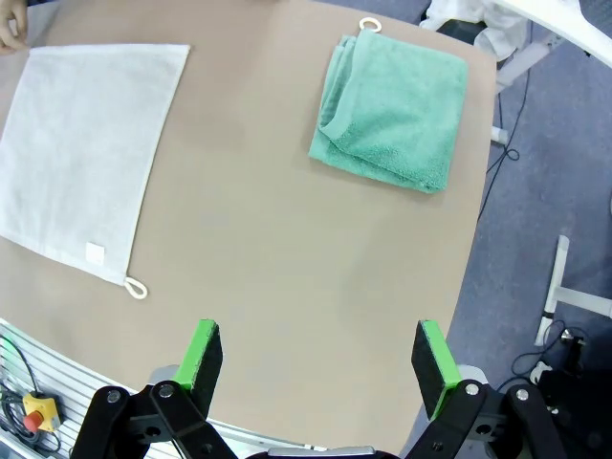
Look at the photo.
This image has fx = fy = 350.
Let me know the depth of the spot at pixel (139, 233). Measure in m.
0.421 meters.
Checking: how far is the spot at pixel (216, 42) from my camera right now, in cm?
41.5 centimeters.
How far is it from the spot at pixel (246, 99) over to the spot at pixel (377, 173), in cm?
18.9 centimeters.
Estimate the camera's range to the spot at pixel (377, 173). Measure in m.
0.396 meters.
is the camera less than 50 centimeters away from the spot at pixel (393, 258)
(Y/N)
Y.
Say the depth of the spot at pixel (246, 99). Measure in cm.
41.4 centimeters.
